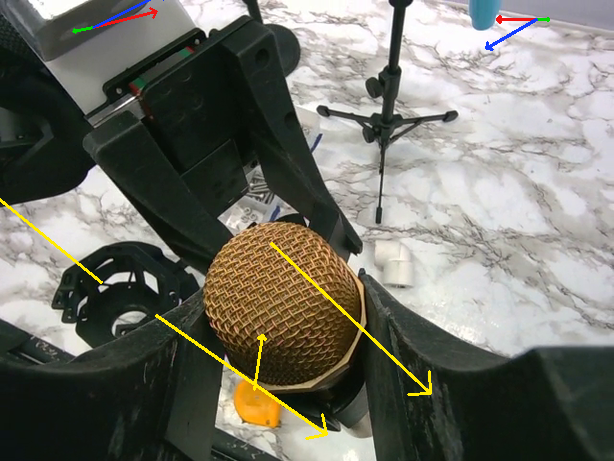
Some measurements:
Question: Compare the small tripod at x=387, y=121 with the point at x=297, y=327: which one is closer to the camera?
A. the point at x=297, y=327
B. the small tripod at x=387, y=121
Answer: A. the point at x=297, y=327

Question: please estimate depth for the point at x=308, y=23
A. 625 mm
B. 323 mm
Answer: A. 625 mm

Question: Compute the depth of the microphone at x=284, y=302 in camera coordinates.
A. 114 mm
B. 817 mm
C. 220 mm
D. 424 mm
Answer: A. 114 mm

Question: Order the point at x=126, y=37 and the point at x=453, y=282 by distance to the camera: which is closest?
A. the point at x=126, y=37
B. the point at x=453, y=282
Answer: A. the point at x=126, y=37

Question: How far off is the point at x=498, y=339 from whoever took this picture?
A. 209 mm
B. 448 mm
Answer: B. 448 mm

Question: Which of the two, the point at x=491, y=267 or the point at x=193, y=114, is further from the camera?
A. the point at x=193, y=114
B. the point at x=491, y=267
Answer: B. the point at x=491, y=267

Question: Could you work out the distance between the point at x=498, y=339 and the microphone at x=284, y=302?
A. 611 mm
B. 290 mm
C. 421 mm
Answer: C. 421 mm

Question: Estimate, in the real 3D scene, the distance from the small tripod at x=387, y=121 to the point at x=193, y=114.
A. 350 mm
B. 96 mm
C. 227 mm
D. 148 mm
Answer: A. 350 mm

